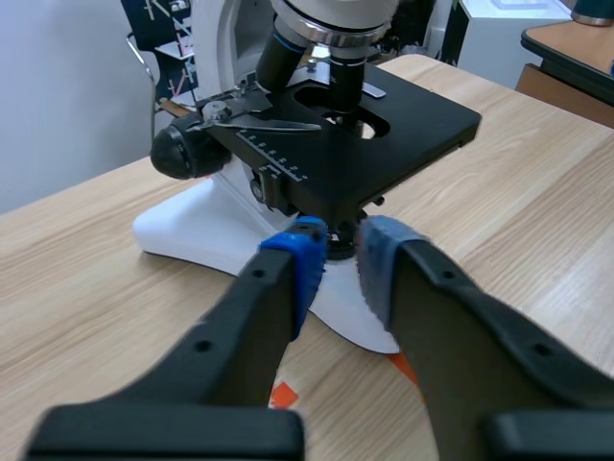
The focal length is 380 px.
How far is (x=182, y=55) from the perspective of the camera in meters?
1.099

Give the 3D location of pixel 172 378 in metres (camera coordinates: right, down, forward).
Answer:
(-0.026, 0.027, 0.071)

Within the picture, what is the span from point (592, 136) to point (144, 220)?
633 millimetres

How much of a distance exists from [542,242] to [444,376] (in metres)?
0.389

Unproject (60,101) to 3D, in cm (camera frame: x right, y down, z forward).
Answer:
(-80.2, -43.8, 120.1)

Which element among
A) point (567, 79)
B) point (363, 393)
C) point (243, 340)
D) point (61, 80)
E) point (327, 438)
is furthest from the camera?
point (61, 80)

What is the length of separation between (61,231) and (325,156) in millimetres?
365

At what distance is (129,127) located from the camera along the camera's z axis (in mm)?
1409

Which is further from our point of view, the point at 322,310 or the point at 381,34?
the point at 322,310

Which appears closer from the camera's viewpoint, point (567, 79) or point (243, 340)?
point (243, 340)

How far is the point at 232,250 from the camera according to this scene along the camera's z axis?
1.145 feet

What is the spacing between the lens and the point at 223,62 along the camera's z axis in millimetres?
274

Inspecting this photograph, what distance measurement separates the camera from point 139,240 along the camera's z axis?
15.06 inches

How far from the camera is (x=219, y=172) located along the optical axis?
13.81 inches

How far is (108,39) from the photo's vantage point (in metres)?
1.231

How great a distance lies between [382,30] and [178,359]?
0.198 m

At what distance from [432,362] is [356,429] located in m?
0.213

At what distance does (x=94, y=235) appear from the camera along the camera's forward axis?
42.5cm

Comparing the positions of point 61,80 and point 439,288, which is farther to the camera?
point 61,80

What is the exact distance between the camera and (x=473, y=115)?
0.244 meters

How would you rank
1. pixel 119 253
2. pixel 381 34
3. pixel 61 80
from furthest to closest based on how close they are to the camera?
pixel 61 80
pixel 119 253
pixel 381 34

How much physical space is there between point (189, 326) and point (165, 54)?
3.493 ft

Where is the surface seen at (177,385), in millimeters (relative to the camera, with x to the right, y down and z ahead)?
(-25, 28, 70)
